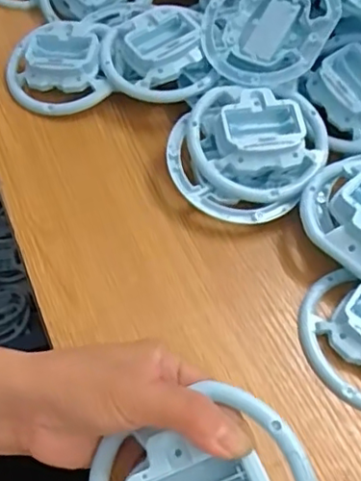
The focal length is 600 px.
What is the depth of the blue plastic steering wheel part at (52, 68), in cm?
51.8
